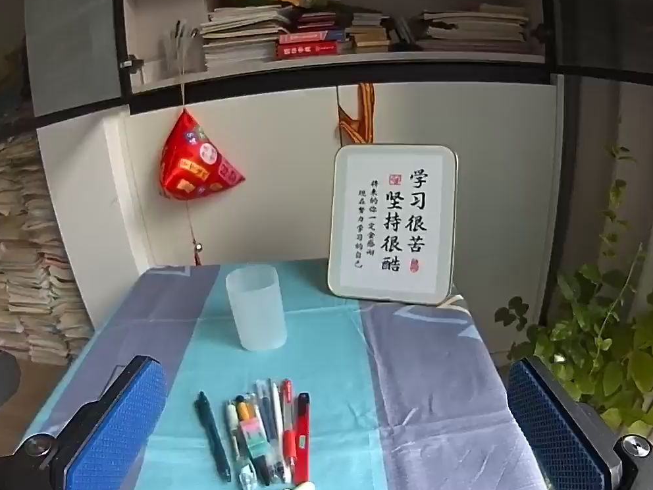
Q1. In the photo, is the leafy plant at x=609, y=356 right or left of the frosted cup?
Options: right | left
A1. right

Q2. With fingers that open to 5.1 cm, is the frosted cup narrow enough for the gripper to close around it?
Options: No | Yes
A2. No

